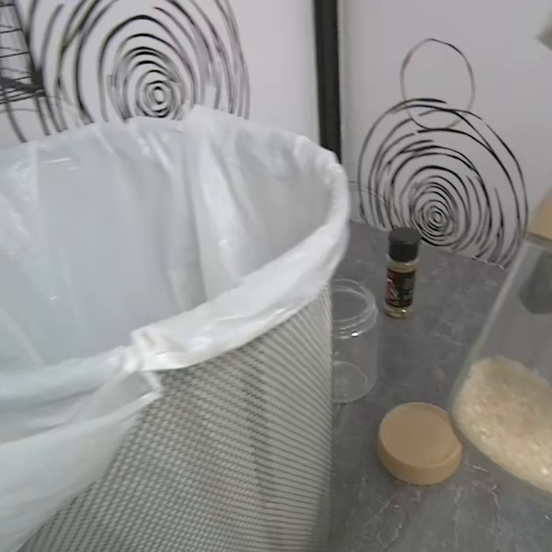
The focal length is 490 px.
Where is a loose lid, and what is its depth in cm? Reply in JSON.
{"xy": [418, 442], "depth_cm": 46.9}
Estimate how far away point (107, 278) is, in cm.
36.4
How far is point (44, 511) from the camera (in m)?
0.157
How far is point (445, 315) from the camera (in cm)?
65.6
